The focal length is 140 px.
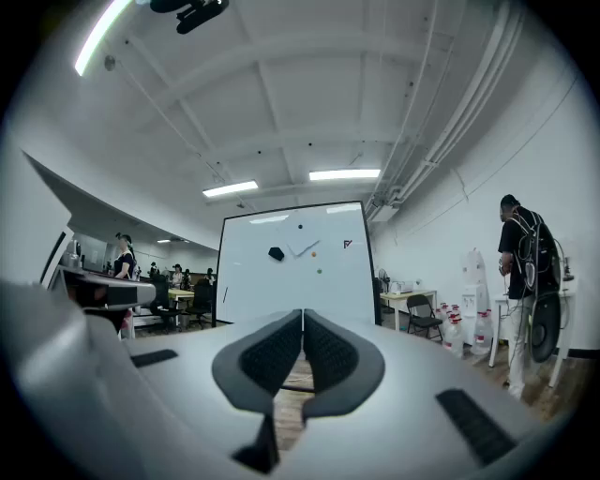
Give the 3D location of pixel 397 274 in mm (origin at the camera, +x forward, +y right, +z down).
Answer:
(3913, 2969, 1072)

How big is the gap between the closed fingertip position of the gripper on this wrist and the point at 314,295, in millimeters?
851

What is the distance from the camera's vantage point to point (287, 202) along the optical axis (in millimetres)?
4459

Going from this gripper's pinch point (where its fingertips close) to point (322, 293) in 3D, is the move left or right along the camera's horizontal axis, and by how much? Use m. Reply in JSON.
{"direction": "right", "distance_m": 0.134}

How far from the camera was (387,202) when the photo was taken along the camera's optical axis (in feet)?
11.436

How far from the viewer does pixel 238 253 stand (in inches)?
43.58

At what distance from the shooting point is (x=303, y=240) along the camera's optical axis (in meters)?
1.014

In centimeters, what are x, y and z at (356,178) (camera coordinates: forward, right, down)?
(330.8, 137.7, -156.5)

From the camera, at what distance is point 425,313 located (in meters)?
2.028

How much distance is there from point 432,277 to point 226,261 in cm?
372.3

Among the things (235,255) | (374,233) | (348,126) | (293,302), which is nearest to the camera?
(293,302)

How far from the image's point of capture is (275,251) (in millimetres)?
1002

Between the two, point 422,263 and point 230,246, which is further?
point 422,263

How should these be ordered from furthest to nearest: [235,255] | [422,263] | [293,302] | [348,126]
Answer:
[422,263], [348,126], [235,255], [293,302]

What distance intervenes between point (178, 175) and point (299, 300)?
14.993 feet

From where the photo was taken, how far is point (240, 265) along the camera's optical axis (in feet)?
3.509

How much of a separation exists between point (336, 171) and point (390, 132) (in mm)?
1558

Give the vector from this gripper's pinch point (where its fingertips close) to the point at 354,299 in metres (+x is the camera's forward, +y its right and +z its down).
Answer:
(0.727, 0.340, 0.325)

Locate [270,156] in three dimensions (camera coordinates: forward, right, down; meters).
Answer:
(2.961, -0.741, -1.948)

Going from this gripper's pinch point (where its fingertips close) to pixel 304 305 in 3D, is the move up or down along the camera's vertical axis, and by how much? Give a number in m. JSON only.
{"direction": "down", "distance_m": 0.377}

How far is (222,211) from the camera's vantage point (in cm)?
439.2

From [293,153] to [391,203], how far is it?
2.800 metres

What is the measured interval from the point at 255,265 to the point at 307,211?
58.2 centimetres

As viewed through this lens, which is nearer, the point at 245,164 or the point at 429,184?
the point at 429,184

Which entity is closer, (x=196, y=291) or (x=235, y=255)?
(x=235, y=255)

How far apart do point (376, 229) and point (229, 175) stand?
539.4 centimetres

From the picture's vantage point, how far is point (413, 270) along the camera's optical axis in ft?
10.092
